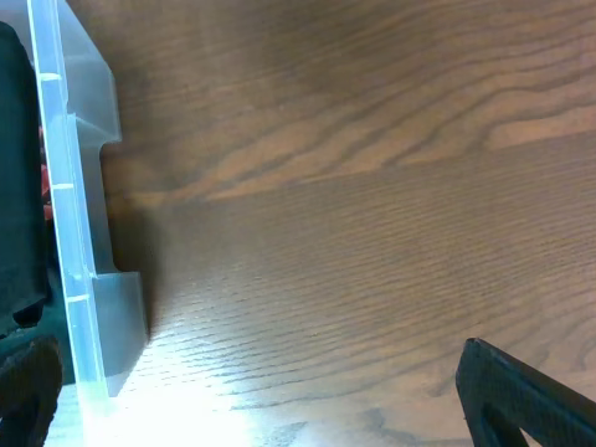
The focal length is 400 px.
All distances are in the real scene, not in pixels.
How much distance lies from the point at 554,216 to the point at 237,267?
24.7cm

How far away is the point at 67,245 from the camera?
0.174 metres

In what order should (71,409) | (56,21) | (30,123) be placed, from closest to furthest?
(56,21) < (30,123) < (71,409)

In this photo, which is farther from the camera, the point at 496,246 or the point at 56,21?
the point at 496,246

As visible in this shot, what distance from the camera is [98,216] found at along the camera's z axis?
294 millimetres

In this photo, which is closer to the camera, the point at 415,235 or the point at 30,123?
the point at 30,123

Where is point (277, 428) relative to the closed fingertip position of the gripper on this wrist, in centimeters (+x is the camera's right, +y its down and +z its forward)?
(-0.7, 12.4, 21.6)

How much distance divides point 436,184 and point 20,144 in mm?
291

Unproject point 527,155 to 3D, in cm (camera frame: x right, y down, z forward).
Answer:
(17.6, -5.2, 32.8)

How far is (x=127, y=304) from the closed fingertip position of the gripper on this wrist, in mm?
192

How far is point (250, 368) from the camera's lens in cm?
31.0

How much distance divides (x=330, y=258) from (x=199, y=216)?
10.7 centimetres

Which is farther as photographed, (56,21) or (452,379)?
(452,379)

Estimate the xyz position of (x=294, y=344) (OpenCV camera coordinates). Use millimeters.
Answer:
(-3, 93, 312)

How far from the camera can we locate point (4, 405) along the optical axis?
69mm

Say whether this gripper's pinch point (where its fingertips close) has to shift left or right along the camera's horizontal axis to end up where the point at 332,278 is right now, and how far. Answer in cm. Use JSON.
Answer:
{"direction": "right", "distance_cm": 3.5}

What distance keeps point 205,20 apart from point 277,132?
0.349ft

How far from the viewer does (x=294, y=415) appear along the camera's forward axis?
12.26 inches

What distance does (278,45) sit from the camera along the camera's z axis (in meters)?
0.315

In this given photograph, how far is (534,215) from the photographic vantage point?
1.075 ft

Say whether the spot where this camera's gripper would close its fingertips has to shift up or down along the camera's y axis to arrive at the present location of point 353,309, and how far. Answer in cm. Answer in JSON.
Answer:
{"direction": "down", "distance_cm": 3.2}

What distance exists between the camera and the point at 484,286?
1.063ft

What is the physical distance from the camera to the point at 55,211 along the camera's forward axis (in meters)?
0.173

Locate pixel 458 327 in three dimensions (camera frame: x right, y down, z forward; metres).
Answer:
(0.122, 0.080, 0.322)

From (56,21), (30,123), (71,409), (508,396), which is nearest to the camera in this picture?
(508,396)

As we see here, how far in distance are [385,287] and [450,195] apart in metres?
0.087

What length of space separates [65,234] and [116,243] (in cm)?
13.5
